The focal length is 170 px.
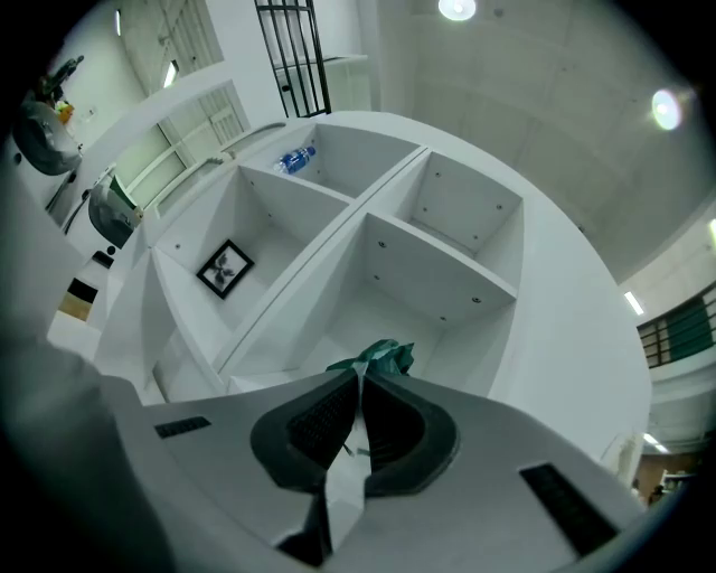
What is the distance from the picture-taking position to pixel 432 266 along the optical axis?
25.4 cm

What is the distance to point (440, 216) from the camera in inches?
19.09

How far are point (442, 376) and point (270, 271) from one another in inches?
20.46

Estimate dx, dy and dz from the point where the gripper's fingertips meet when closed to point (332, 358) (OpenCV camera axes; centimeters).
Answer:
(-5.8, 12.6, 28.2)

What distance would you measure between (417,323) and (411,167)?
367 mm

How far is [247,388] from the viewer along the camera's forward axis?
6.38 inches

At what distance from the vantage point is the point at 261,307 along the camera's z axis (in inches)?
7.54

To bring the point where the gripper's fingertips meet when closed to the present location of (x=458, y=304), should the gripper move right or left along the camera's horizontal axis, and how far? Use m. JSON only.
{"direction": "right", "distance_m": 0.189}

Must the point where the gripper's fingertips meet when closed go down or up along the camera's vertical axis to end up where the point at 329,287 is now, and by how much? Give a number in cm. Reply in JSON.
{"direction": "up", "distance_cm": 5.0}

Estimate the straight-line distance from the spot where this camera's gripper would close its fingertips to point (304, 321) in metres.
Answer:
0.187

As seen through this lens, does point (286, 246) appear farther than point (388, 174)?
Yes

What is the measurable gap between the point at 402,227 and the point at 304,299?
0.173 metres

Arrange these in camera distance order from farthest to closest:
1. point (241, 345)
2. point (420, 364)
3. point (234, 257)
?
point (234, 257)
point (420, 364)
point (241, 345)

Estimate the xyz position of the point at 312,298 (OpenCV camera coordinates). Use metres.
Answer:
(-0.072, 0.020, 0.253)

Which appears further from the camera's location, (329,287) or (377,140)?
(377,140)

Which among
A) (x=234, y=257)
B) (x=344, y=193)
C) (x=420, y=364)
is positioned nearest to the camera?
(x=420, y=364)

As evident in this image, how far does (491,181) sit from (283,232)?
0.630 metres

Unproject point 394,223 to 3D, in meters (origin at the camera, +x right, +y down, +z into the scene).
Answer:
(0.051, -0.091, 0.237)

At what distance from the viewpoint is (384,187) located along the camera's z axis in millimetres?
277

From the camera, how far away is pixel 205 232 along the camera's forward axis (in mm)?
369

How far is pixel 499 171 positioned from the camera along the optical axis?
70.1 centimetres

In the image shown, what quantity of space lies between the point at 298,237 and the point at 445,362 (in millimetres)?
521

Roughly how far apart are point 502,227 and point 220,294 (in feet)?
2.719

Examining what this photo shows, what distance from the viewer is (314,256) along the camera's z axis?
0.219m

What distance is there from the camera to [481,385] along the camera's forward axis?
0.528ft

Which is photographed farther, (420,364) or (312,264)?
(420,364)

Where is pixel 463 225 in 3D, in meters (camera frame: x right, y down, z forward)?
(0.319, -0.183, 0.455)
